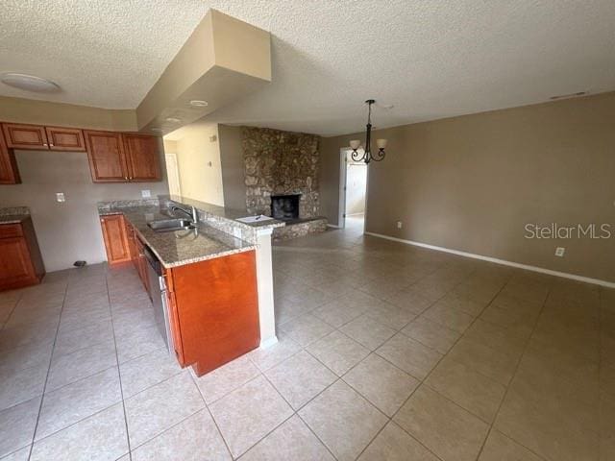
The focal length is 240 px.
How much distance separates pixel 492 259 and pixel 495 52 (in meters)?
3.05

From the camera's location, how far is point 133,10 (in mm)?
1401

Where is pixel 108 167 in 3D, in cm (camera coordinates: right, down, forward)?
(-292, -92, 356)

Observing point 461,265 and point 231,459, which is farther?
point 461,265

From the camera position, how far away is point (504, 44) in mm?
1790

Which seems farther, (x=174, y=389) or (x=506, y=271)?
(x=506, y=271)

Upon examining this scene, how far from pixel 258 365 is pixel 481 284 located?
2.88 metres

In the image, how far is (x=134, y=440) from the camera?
1300 mm

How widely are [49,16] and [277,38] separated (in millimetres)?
1359

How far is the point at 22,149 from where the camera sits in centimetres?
306

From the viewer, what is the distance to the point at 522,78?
2.37m

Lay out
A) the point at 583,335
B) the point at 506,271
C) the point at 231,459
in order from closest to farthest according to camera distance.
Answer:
the point at 231,459
the point at 583,335
the point at 506,271

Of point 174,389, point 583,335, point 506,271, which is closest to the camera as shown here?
point 174,389

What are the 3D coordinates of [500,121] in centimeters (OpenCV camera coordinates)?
(278, -157, 350)

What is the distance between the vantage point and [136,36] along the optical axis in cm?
166

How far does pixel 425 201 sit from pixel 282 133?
327 cm

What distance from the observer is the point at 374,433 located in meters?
1.34

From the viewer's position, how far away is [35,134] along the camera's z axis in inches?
120

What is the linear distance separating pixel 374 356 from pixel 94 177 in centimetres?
430

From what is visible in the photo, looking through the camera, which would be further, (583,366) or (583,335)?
(583,335)

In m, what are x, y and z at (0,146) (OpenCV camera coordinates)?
(-3.65, -1.00, 2.89)

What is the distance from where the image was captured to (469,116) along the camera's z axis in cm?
378

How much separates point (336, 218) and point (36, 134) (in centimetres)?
534
